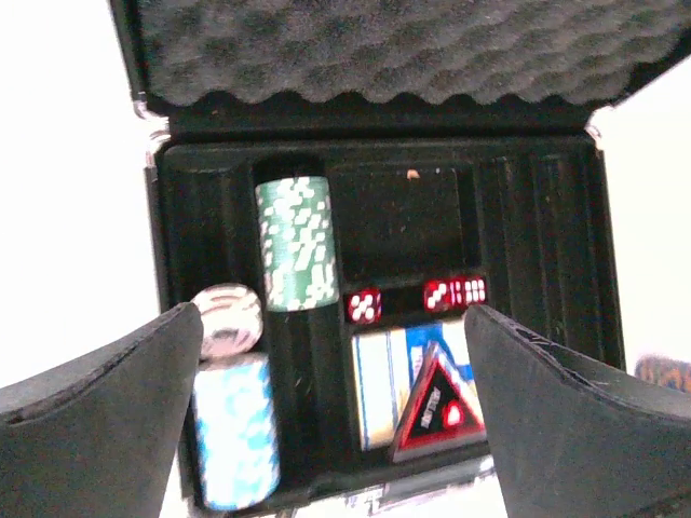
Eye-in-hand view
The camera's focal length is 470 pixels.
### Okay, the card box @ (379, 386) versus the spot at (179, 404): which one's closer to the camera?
spot at (179, 404)

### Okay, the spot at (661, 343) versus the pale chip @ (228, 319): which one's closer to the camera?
pale chip @ (228, 319)

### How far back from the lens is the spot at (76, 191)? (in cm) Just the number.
25.2

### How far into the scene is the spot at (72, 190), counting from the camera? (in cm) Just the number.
25.1

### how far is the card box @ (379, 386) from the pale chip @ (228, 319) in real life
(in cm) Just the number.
9.8

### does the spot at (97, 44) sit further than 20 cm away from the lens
yes

